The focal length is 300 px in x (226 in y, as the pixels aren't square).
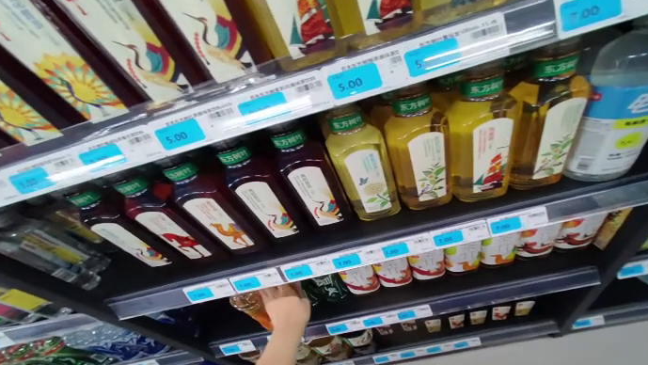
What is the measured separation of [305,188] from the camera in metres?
0.412

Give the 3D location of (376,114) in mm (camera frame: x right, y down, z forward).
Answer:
(77, -128, 472)

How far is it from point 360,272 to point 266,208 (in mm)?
287

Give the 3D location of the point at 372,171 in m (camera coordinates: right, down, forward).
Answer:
(0.064, -0.017, 0.410)

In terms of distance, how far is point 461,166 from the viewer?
0.419 m

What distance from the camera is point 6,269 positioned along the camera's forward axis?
395 millimetres

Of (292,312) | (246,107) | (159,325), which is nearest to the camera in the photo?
(246,107)

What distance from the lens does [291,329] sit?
42.0cm

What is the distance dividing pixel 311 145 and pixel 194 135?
15.9 centimetres

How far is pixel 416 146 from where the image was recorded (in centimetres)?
39.4

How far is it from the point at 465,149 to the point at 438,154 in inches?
1.29

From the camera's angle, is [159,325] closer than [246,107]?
No

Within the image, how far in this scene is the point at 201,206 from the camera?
1.321 feet

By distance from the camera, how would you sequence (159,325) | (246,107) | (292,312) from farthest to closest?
1. (159,325)
2. (292,312)
3. (246,107)

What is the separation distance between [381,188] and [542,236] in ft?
1.296

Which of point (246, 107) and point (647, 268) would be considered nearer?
point (246, 107)

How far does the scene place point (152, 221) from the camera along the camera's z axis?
413mm

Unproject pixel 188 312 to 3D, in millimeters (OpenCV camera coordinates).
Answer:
(-362, 453, 722)

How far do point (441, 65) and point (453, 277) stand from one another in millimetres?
580

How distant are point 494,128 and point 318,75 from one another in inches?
9.25

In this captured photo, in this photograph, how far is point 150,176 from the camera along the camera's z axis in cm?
43.5

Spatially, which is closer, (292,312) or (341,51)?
(341,51)

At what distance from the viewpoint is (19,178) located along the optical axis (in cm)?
28.9
